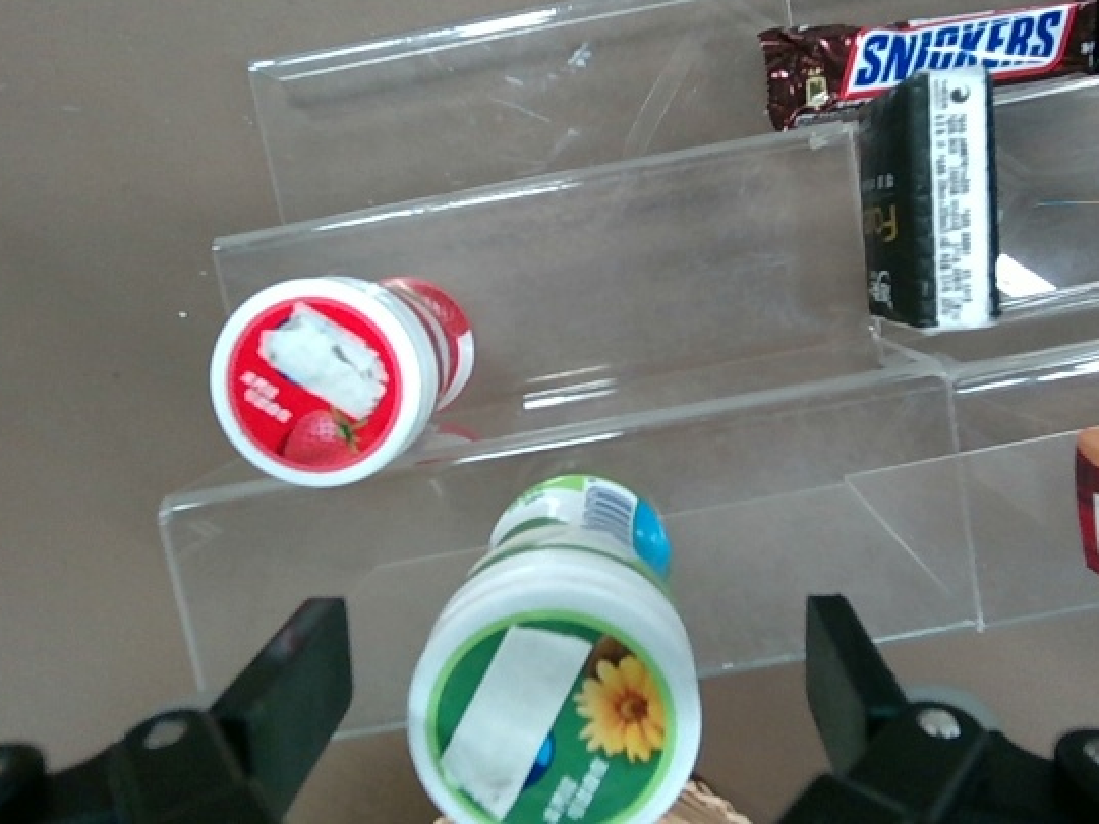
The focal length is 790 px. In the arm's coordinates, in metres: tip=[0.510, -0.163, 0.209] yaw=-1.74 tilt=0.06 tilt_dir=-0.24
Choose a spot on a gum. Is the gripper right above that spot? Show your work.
Gum: pixel (558, 702)
Where the gripper would land: (580, 606)
Gap right in the image ~ -0.004 m
Gap up in the image ~ -0.012 m
Image right, in the arm's axes = (cos(yaw), sin(yaw)) = (cos(-1.74), sin(-1.74)) = (-0.168, -0.986)
Image up, in the arm's axes = (-sin(yaw), cos(yaw)) = (0.986, -0.168)
Move = gap right * image right + gap up * image up = -0.004 * (-0.168, -0.986) + (-0.012) * (0.986, -0.168) = (-0.011, 0.006) m
New position = tip + move = (0.510, -0.163) + (-0.011, 0.006) = (0.499, -0.157) m
Distance to move = sqrt((-0.011)**2 + 0.006**2) = 0.013 m
Lined up (within 0.02 m)? 0.013 < 0.02, so yes
